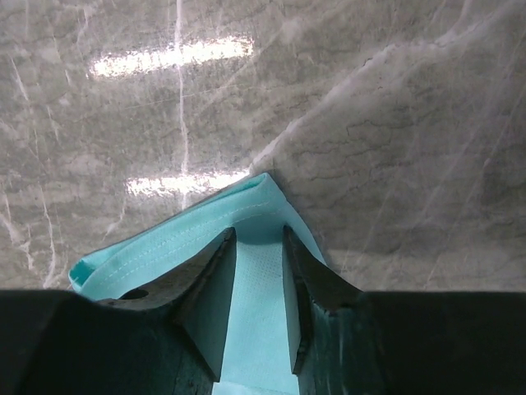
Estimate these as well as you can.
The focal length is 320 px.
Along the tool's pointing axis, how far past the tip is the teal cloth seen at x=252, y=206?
0.7 centimeters.
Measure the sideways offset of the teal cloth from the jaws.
Left by 0.2 centimeters.
